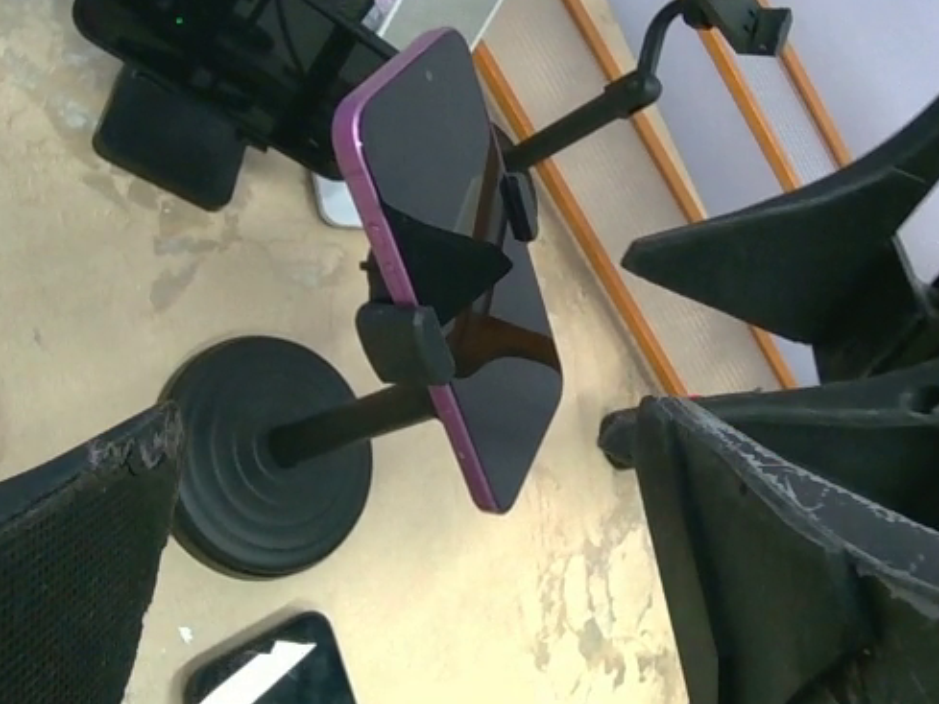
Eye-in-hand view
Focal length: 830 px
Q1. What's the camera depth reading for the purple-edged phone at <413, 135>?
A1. 221 mm

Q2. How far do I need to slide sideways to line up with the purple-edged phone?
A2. left by 7 mm

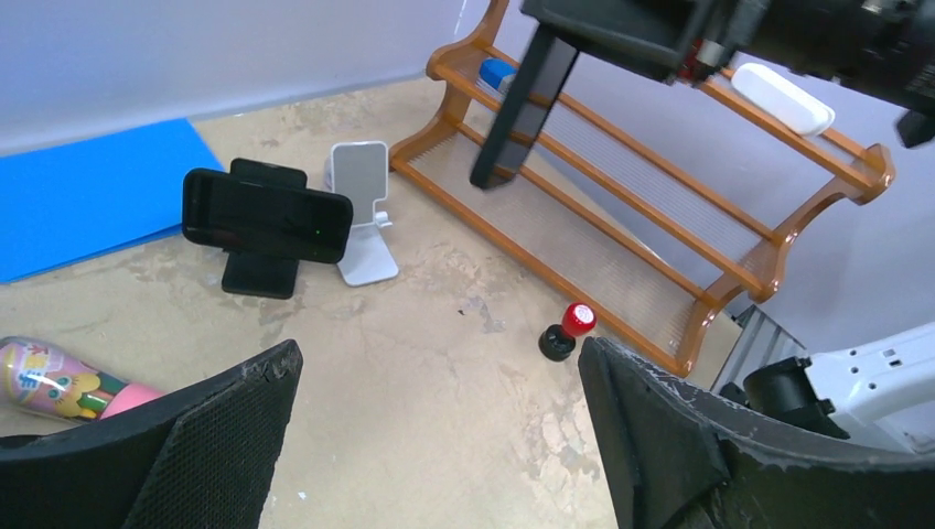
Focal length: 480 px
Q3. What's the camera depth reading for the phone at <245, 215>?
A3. 443 mm

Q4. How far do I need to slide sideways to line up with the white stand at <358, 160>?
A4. left by 116 mm

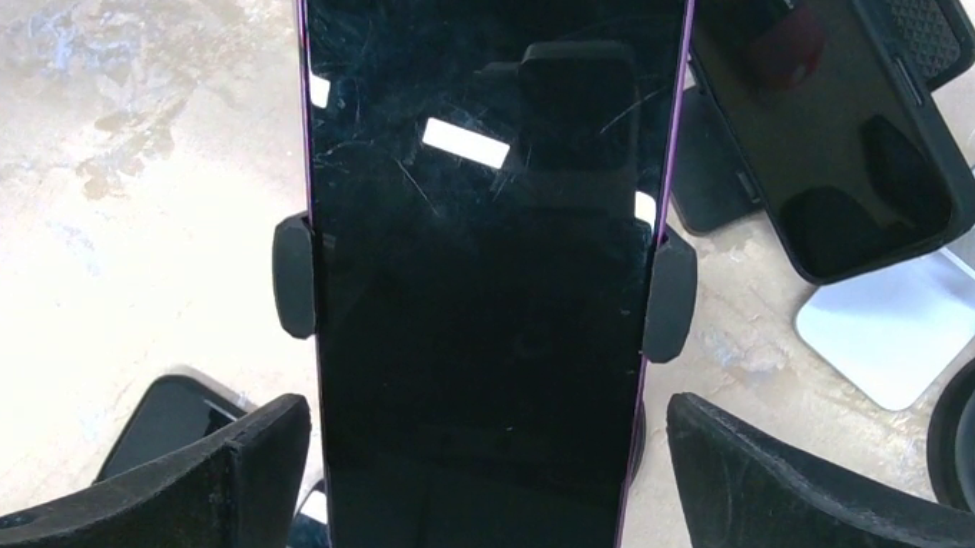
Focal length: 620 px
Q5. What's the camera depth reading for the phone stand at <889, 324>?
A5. 289 mm

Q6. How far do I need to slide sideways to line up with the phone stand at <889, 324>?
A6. right by 187 mm

